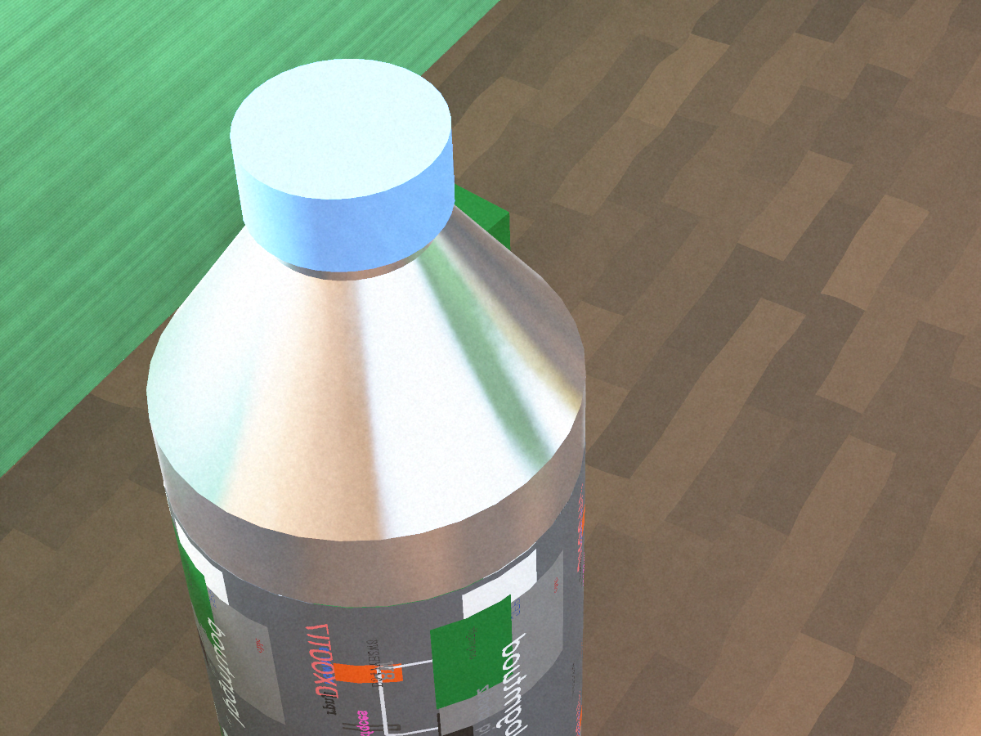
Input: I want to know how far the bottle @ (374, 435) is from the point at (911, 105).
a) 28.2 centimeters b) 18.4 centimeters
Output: a
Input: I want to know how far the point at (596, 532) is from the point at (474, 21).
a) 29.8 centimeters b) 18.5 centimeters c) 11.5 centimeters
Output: b
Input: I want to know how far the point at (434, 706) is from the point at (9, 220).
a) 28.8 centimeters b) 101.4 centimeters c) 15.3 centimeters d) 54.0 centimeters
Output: c
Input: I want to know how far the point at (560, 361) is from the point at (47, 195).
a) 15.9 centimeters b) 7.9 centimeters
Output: a
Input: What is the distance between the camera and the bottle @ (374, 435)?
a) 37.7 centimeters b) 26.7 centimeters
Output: b
